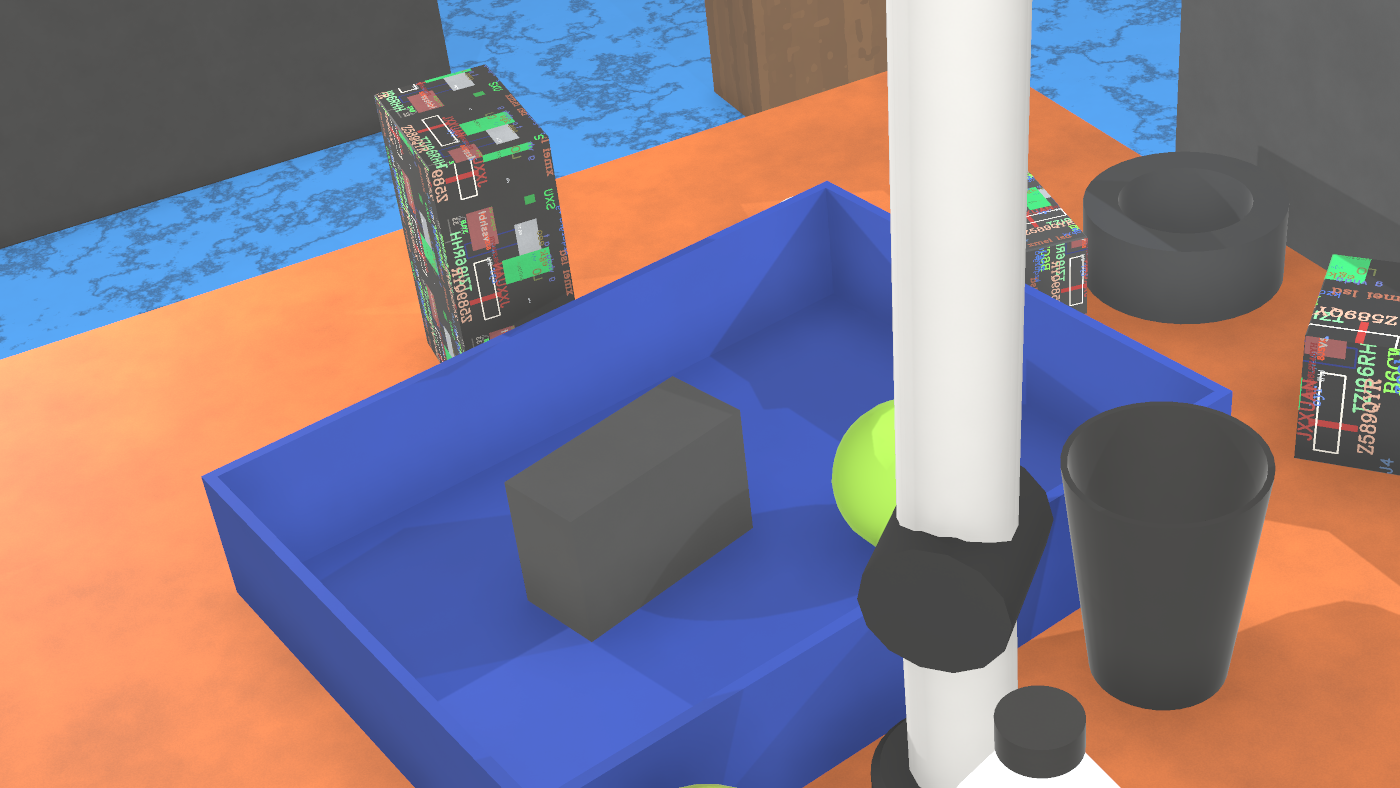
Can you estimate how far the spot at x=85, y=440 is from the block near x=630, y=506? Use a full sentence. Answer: The segment joining the block near x=630, y=506 and the spot at x=85, y=440 has a length of 383 mm.
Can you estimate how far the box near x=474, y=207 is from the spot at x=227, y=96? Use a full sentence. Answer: The segment joining the spot at x=227, y=96 and the box near x=474, y=207 has a length of 2223 mm.
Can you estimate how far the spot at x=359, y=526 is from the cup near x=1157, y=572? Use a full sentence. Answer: The segment joining the cup near x=1157, y=572 and the spot at x=359, y=526 has a length of 426 mm.
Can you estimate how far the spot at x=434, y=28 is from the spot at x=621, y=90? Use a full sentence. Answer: The segment joining the spot at x=621, y=90 and the spot at x=434, y=28 has a length of 329 mm.
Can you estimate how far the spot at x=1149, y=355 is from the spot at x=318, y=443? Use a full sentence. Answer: The segment joining the spot at x=318, y=443 and the spot at x=1149, y=355 has a length of 416 mm.
